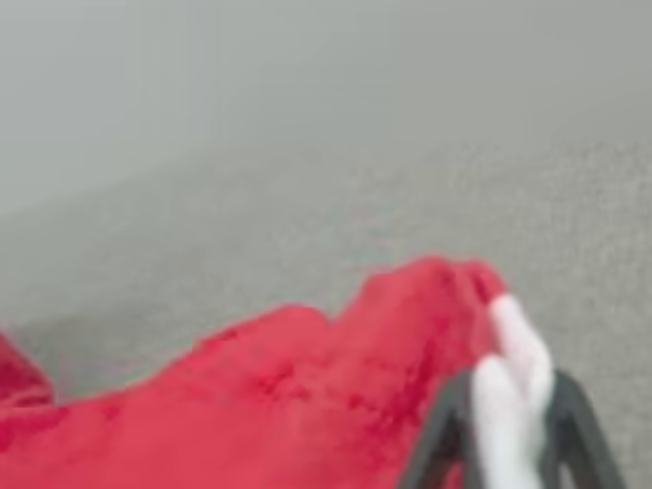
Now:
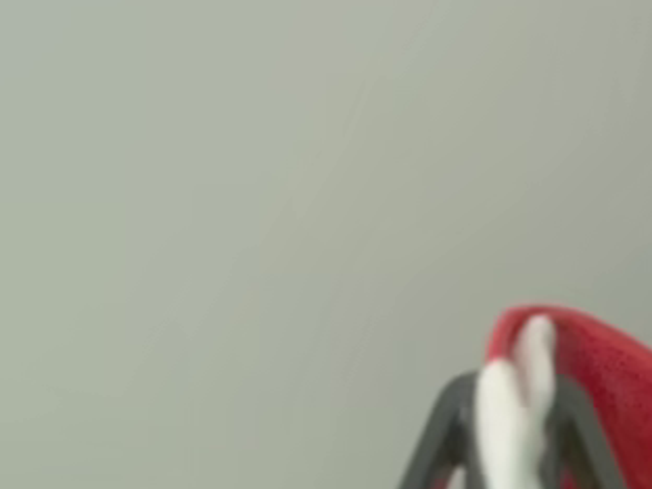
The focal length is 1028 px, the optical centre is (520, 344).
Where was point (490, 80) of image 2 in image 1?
out of view
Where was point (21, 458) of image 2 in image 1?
out of view
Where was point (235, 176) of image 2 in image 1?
out of view
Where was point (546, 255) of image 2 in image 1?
out of view
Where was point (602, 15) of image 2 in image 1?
out of view
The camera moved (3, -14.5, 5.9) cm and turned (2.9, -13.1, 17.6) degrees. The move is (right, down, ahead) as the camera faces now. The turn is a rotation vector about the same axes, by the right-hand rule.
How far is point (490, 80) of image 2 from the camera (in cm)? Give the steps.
Same point in image 1: out of view, so can't triangulate
Depth by eye: about 54.1 cm
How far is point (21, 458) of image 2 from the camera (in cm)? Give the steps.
Same point in image 1: out of view, so can't triangulate
Depth by eye: about 87.2 cm
